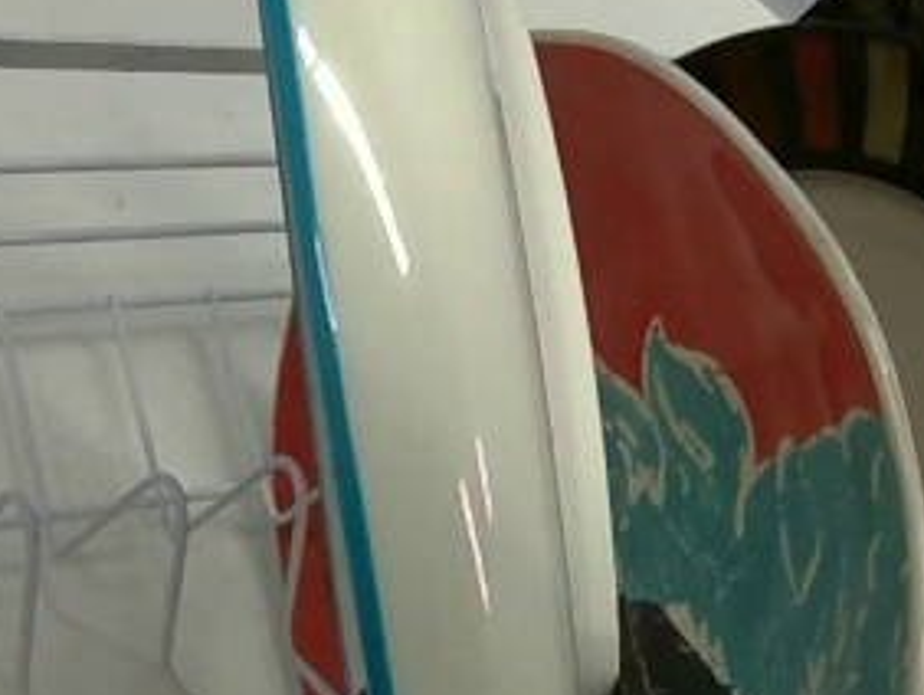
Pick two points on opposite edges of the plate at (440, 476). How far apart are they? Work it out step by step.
Actual size ≈ 1.5 cm
Edges: (322, 448), (546, 417)
Size in the image = √((546 − 322)² + (448 − 417)²) = 226 px
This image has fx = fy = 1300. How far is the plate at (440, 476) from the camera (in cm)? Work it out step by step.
Depth = focal length × actual size / size in the image = 1300 × 1.5 / 226 = 8.6 cm
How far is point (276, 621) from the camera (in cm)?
36.7
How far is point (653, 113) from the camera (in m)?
0.231
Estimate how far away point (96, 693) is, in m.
0.338
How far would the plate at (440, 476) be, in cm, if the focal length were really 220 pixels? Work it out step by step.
Depth = focal length × actual size / size in the image = 220 × 1.5 / 226 = 1.5 cm
